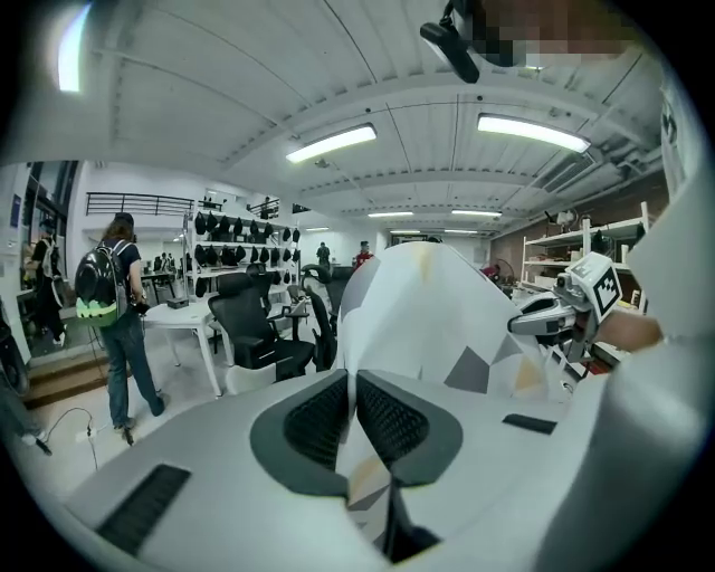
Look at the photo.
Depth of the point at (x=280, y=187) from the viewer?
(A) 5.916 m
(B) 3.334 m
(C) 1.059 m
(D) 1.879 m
B
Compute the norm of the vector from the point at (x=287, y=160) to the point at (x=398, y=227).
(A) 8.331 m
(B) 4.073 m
B
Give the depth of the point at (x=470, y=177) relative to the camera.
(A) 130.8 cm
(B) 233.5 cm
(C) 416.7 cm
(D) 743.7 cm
B
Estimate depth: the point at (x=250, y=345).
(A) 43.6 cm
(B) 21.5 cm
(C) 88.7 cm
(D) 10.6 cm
C
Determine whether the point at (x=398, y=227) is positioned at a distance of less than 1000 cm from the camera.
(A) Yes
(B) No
A
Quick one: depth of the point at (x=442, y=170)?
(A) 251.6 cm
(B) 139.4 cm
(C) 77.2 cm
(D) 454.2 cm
A
